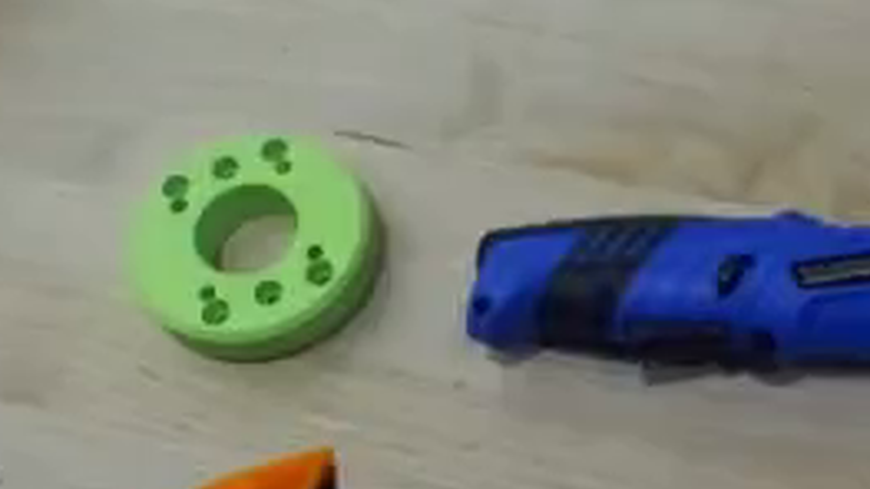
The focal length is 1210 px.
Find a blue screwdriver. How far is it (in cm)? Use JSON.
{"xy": [752, 292], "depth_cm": 39.0}
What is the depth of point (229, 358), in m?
0.437
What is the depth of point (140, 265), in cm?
43.4
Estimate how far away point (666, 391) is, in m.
0.422
